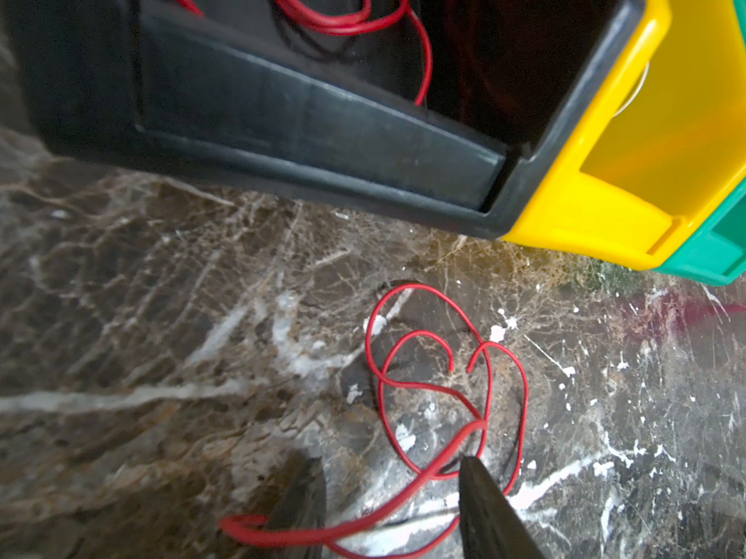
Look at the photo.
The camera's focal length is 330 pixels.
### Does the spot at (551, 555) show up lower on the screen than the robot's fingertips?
Yes.

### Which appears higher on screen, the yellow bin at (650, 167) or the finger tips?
The yellow bin at (650, 167) is higher in the image.

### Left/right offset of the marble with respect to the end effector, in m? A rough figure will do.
Just about 0.06 m to the left.

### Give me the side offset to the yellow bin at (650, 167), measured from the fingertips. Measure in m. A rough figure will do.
Roughly 0.14 m to the right for the yellow bin.

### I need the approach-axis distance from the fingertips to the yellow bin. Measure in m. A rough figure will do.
0.12 m.

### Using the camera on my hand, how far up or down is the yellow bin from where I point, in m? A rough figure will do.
Offset is 0.06 m up.

